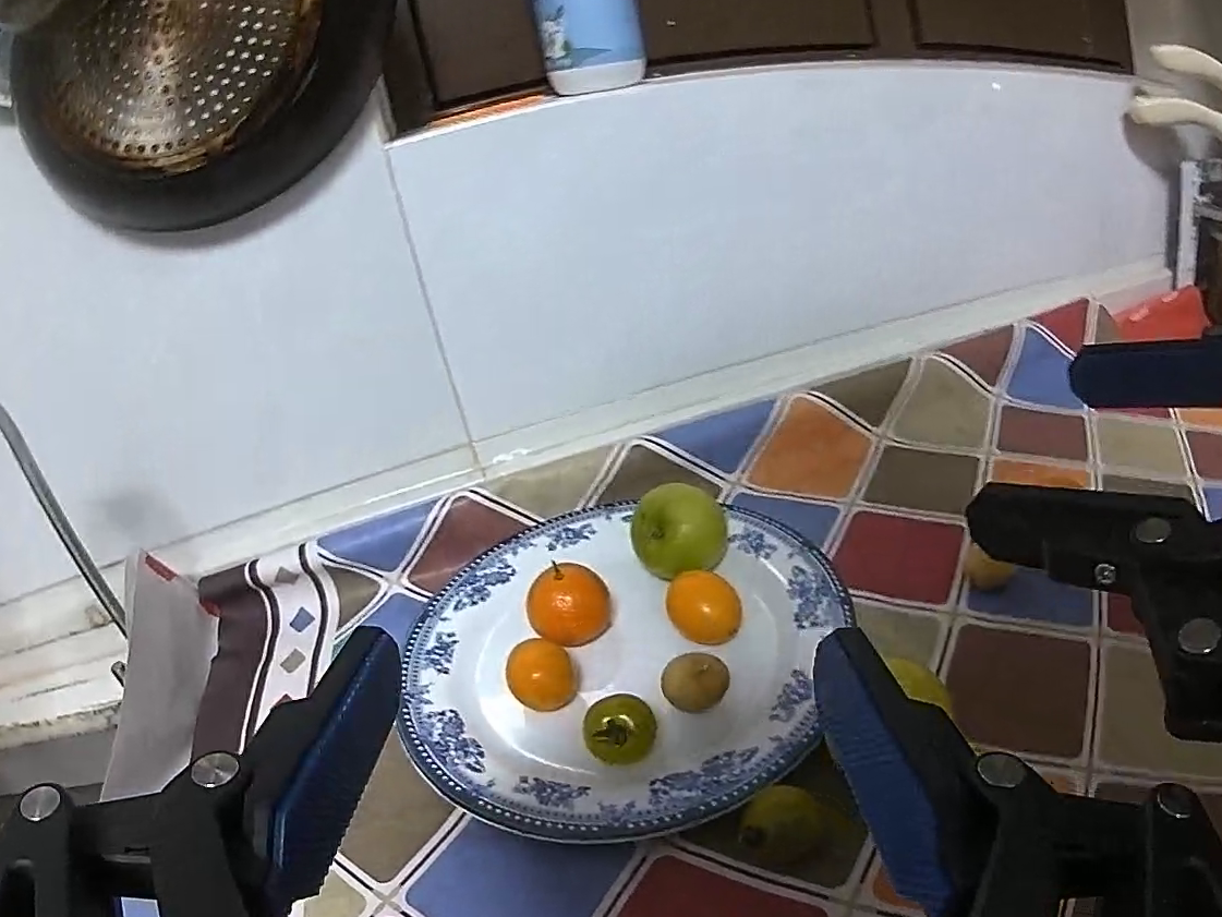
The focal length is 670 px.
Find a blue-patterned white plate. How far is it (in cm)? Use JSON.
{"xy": [779, 701], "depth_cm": 25.7}
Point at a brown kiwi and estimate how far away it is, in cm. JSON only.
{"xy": [694, 680], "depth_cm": 26.1}
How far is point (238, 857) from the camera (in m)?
0.06
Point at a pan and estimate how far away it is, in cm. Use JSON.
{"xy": [178, 46], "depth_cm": 22.4}
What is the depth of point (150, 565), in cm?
32.2
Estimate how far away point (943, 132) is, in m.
0.40
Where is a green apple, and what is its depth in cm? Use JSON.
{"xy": [679, 527], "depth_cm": 32.7}
